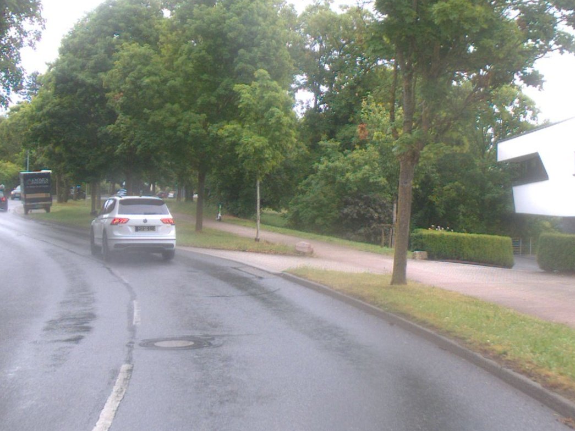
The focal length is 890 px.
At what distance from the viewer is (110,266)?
22.1 meters

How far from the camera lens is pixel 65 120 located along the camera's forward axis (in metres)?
44.5

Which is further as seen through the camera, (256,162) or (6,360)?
(256,162)

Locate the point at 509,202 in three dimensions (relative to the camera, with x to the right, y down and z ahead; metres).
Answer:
(15.71, -0.87, 62.42)

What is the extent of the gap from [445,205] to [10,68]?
46.2 metres

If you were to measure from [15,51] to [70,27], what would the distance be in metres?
10.5

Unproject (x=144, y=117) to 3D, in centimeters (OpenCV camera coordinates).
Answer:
(-584, -381, 3644)

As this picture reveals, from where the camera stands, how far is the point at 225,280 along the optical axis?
1767 centimetres

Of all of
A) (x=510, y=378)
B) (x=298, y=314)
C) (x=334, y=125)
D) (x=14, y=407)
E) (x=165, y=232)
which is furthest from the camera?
(x=334, y=125)

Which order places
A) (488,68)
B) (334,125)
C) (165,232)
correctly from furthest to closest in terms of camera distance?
1. (334,125)
2. (165,232)
3. (488,68)

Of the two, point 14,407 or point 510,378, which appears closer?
point 14,407

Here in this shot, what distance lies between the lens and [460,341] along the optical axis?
9434 millimetres

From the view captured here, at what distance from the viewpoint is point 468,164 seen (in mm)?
63898

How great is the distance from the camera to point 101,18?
146 ft

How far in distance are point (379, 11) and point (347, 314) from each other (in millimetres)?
4670

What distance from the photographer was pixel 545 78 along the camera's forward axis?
15199 millimetres

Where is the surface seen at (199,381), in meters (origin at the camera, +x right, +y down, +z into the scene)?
(-0.77, 1.38, 7.82)

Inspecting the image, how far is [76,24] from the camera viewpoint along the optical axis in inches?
1864

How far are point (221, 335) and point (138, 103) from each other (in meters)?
27.7

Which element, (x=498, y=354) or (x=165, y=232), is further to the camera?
(x=165, y=232)

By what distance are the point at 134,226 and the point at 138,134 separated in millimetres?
13338

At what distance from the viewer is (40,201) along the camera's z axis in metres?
62.1

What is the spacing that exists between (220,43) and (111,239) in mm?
14278
